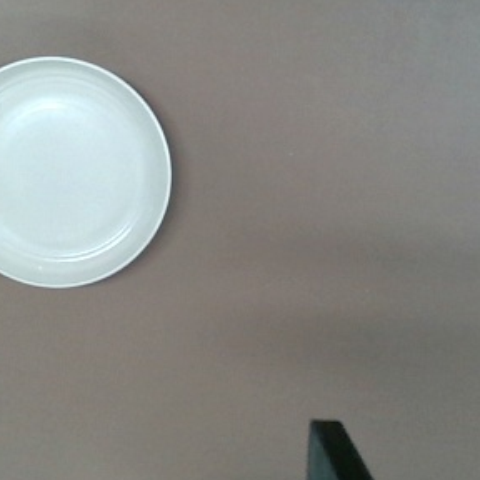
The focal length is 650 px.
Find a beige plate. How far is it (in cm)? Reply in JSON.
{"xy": [54, 172], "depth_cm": 56.9}
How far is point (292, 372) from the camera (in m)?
0.611
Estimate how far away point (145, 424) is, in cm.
61.8
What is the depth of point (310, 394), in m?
0.615
